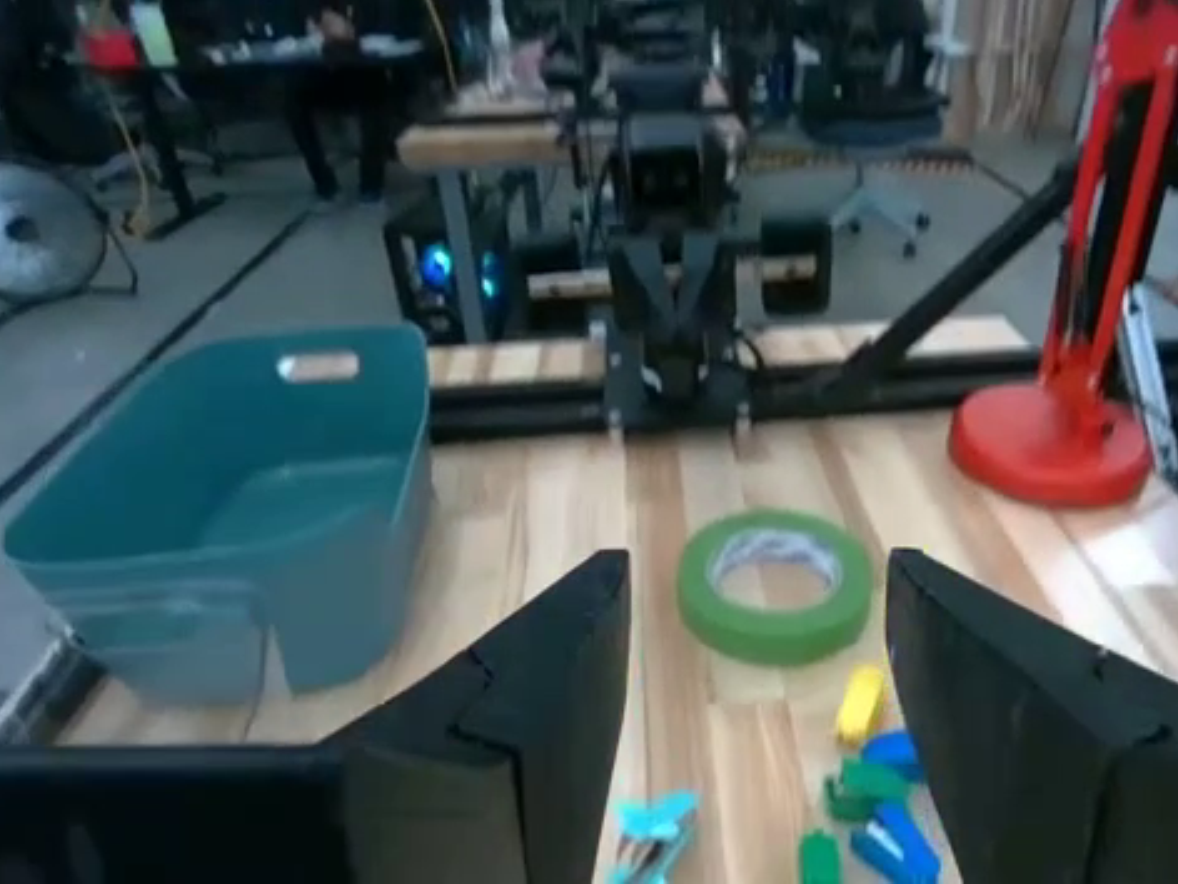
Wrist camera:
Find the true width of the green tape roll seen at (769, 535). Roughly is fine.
12 centimeters.
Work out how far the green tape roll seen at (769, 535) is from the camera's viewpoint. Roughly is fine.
54 centimeters.
